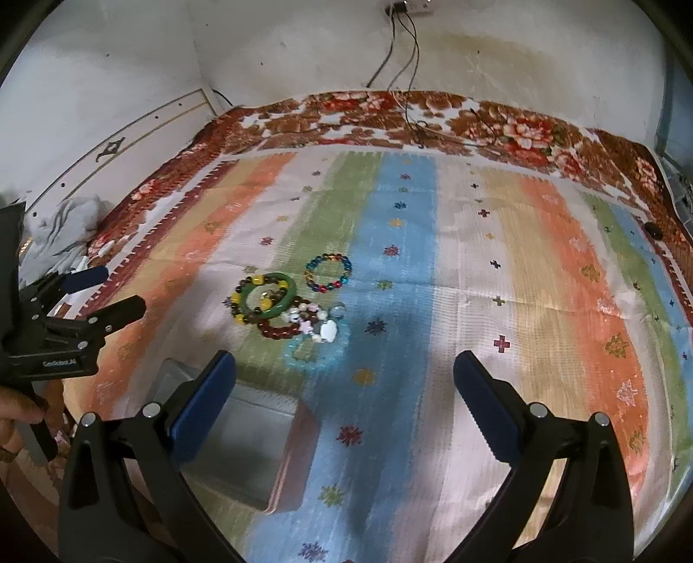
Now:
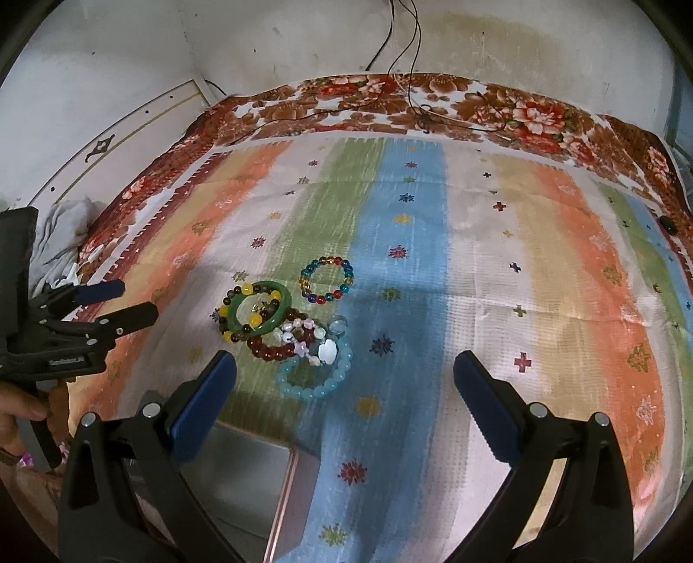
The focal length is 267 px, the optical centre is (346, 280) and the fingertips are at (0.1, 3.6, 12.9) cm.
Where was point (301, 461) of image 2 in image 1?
[302, 426]
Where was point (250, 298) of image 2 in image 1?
[260, 288]
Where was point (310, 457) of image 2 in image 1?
[311, 422]
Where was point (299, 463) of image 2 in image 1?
[300, 429]
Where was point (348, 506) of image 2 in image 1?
[346, 466]
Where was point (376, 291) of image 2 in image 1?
[371, 282]
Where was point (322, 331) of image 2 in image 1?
[324, 313]
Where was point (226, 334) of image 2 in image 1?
[238, 317]
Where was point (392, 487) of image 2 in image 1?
[385, 449]
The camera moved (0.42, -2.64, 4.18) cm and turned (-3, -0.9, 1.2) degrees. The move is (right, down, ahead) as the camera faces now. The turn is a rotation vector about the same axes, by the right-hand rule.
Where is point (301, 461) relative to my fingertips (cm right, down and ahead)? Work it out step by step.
In image 1: (302, 426)
Lens distortion: too large to triangulate
Estimated depth ≈ 13.7 cm
Right of the camera ≈ -2.9 cm
Down from the camera ≈ 11.3 cm
Offset = (right, down, depth) - fingertips = (-2.9, 11.3, 13.7) - (0.1, 3.6, 12.9) = (-3.0, 7.7, 0.8) cm
Between the fingers? no
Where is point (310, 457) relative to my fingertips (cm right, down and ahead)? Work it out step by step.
In image 1: (311, 422)
Lens distortion: too large to triangulate
Estimated depth ≈ 15.7 cm
Right of the camera ≈ -2.6 cm
Down from the camera ≈ 12.6 cm
Offset = (right, down, depth) - fingertips = (-2.6, 12.6, 15.7) - (0.1, 3.6, 12.9) = (-2.7, 9.0, 2.8) cm
Between the fingers? no
